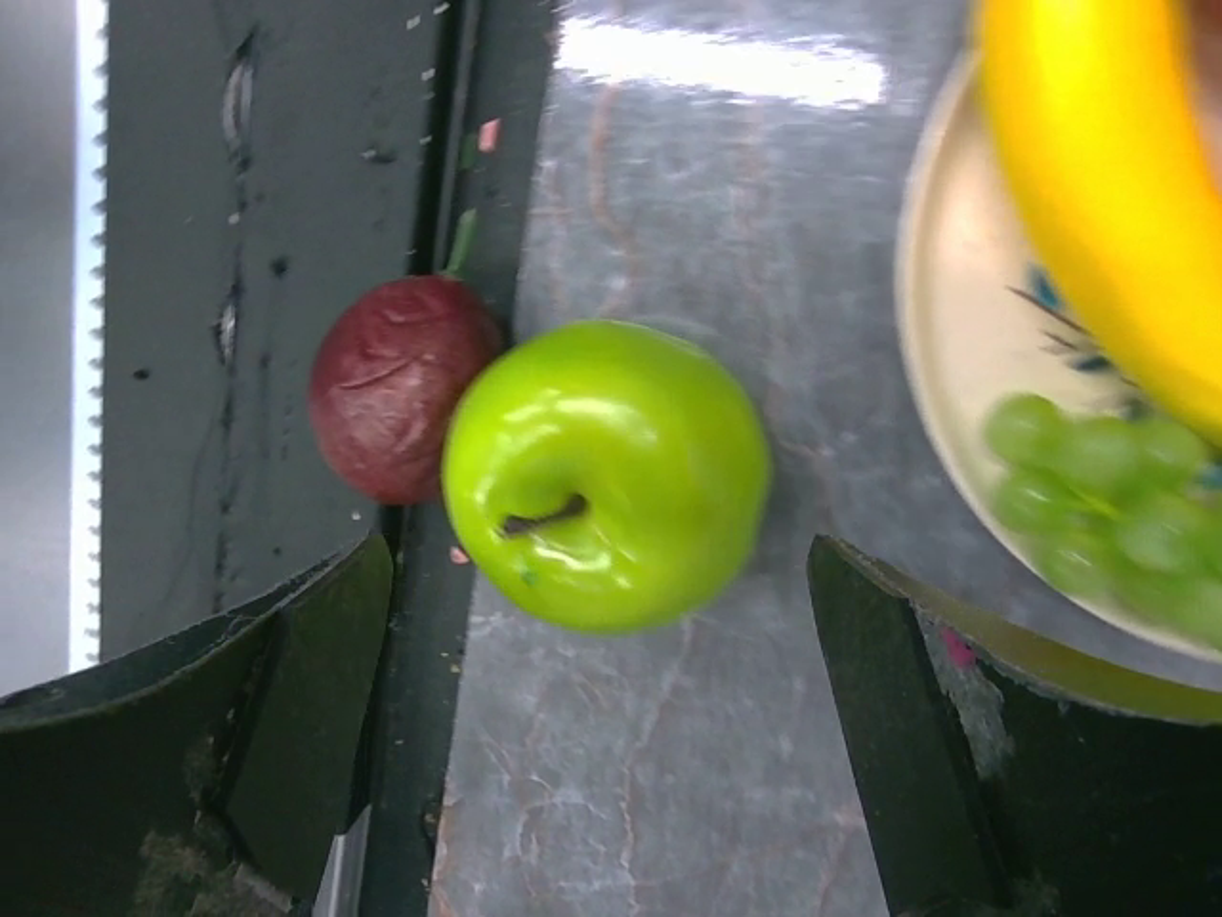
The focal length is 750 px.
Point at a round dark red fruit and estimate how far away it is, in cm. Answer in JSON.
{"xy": [409, 344], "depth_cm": 19.7}
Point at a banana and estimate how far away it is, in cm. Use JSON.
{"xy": [1089, 85], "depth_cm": 14.5}
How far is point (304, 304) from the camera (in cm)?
24.6
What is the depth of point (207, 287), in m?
0.250
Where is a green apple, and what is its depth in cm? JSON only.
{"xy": [608, 463], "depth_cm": 16.2}
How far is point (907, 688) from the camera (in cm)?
10.3
